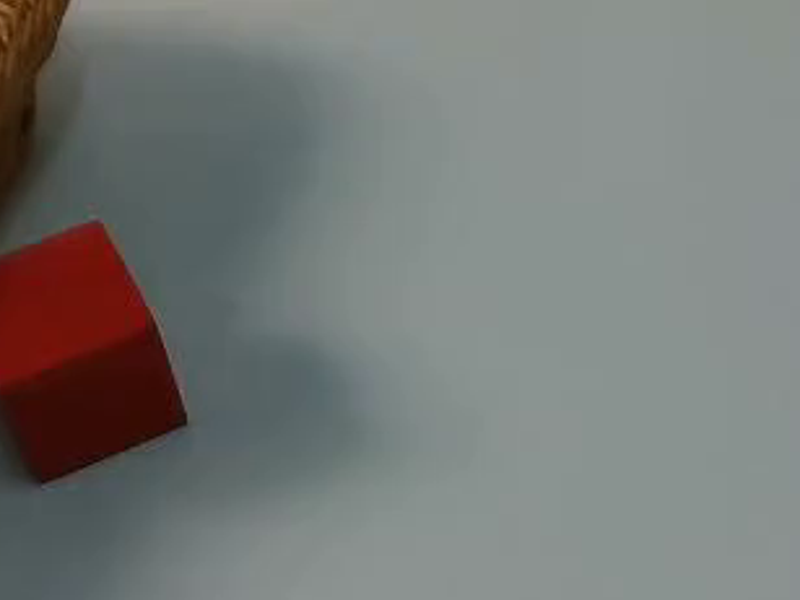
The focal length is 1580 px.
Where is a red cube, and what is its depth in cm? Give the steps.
Position in the image: (66, 333)
Edges: (27, 247), (114, 453)
Apparent span = √((114 − 27)² + (453 − 247)²) = 224 px
Physical span ≈ 6.6 cm
Distance from the camera = focal length × physical span / apparent span = 1580 × 6.6 / 224 = 46.6 cm
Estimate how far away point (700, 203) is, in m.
0.52
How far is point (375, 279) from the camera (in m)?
0.52
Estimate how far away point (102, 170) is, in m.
0.56
